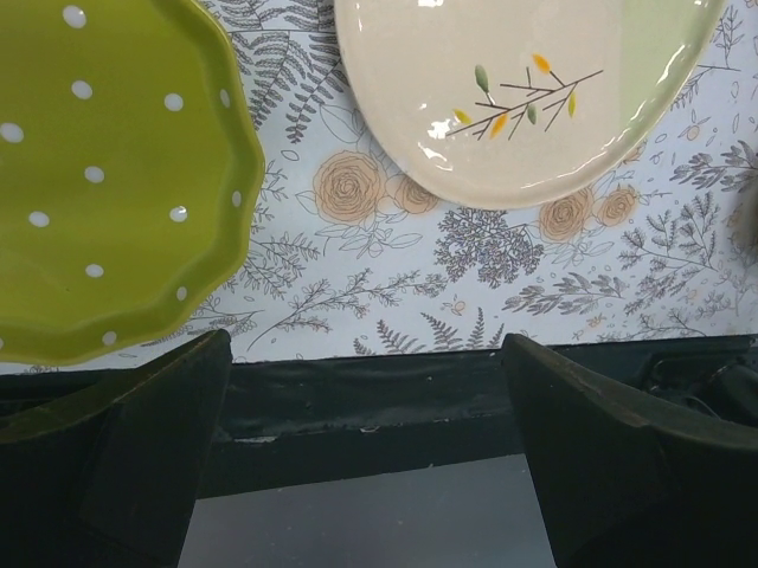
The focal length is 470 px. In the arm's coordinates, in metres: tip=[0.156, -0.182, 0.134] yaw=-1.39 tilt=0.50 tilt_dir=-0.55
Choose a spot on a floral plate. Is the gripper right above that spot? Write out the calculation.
Floral plate: pixel (503, 103)
Spot straight below the gripper: (292, 219)
Offset right in the picture ≈ 0.113 m
Offset up in the picture ≈ 0.055 m
Picture right, in the arm's axes = (cos(yaw), sin(yaw)) = (cos(-1.39), sin(-1.39)) = (0.180, -0.984)
Picture up, in the arm's axes = (-sin(yaw), cos(yaw)) = (0.984, 0.180)
Move = offset right · picture right + offset up · picture up = 0.113 · (0.180, -0.984) + 0.055 · (0.984, 0.180) = (0.074, -0.101) m
Goal = tip + move = (0.156, -0.182) + (0.074, -0.101) = (0.230, -0.283) m
Distance to move = √(0.074² + (-0.101)²) = 0.125 m
Lined up (within 0.02 m)? 0.125 ≥ 0.02, so no
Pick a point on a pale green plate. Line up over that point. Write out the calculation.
Pale green plate: pixel (133, 156)
Spot straight below the gripper: (292, 219)
Offset right in the picture ≈ -0.069 m
Offset up in the picture ≈ 0.040 m
Picture right, in the arm's axes = (cos(yaw), sin(yaw)) = (cos(-1.39), sin(-1.39)) = (0.180, -0.984)
Picture up, in the arm's axes = (-sin(yaw), cos(yaw)) = (0.984, 0.180)
Move = offset right · picture right + offset up · picture up = -0.069 · (0.180, -0.984) + 0.040 · (0.984, 0.180) = (0.027, 0.075) m
Goal = tip + move = (0.156, -0.182) + (0.027, 0.075) = (0.183, -0.107) m
Distance to move = √(0.027² + 0.075²) = 0.080 m
Lined up to begin with (within 0.02 m)? 0.080 ≥ 0.02, so no
